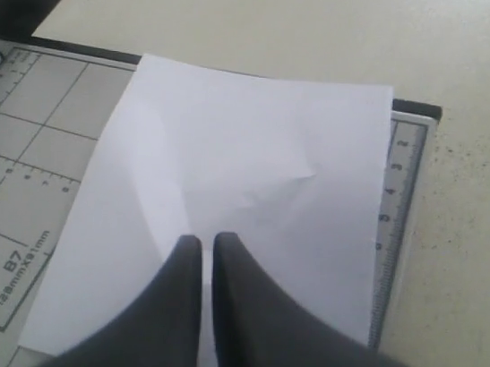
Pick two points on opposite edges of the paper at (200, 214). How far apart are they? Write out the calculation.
Physical size ≈ 10.9 cm
Edges: (75, 202), (375, 233)
Apparent size = √((375 − 75)² + (233 − 202)²) = 302 px
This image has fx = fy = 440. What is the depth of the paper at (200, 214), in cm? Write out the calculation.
Distance = focal length × physical size ÷ apparent size = 440 × 10.9 ÷ 302 = 15.9 cm
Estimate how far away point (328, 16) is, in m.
0.254
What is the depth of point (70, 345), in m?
0.141
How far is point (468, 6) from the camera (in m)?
0.236
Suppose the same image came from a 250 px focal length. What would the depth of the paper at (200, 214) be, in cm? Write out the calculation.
Distance = focal length × physical size ÷ apparent size = 250 × 10.9 ÷ 302 = 9.0 cm
